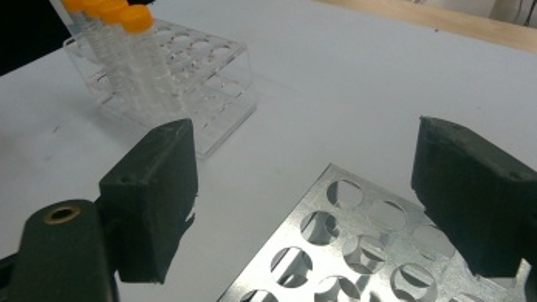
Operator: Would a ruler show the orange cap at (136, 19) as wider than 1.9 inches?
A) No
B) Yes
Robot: A
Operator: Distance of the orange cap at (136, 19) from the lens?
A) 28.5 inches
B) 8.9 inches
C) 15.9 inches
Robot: B
